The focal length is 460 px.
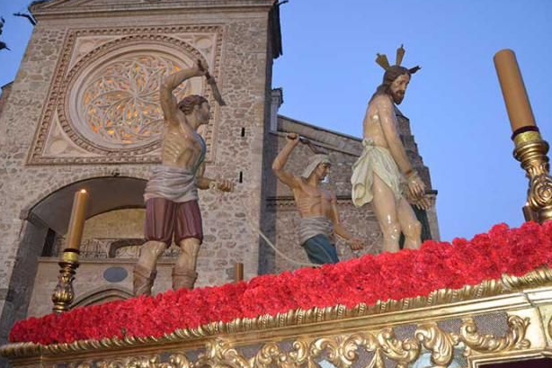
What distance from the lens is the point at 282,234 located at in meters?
10.2

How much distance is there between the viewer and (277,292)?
1.86 metres

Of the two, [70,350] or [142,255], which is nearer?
[70,350]

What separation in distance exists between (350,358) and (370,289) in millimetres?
254

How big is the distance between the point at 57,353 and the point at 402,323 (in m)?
1.74

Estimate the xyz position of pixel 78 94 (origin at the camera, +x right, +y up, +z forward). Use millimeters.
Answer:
(-4920, 2242, 11438)

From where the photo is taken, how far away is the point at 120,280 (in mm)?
9555

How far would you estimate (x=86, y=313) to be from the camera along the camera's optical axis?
2336mm

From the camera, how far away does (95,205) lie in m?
11.3

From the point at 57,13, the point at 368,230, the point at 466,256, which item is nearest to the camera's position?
the point at 466,256

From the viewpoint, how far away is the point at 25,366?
7.67 feet

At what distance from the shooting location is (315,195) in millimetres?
4654

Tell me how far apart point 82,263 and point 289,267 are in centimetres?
439

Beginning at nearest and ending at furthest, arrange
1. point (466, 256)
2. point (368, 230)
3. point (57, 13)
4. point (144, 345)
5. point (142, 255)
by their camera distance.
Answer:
point (466, 256), point (144, 345), point (142, 255), point (368, 230), point (57, 13)

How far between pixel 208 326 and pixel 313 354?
50 centimetres

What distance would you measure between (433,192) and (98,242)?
8152mm

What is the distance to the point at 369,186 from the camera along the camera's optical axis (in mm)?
3190

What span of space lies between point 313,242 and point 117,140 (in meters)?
7.80

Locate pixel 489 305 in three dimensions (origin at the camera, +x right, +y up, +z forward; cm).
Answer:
(69, -39, 148)

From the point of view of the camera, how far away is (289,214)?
34.0ft

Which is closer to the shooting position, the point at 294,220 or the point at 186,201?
the point at 186,201

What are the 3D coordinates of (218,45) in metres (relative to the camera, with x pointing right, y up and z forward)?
(-1.45, 3.52, 11.63)
